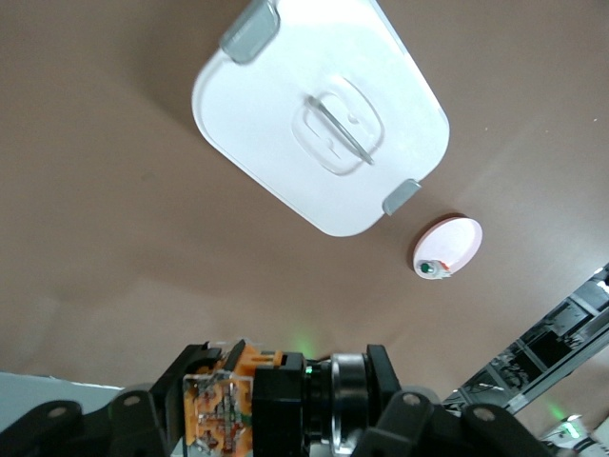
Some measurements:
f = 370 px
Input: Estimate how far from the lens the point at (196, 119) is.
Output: 41 cm
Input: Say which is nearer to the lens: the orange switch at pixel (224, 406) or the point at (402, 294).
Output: the orange switch at pixel (224, 406)
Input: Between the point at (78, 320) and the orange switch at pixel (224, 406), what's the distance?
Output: 71 cm
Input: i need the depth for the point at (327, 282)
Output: 85 cm
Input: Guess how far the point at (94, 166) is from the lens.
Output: 55 cm
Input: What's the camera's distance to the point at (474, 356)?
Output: 130 cm
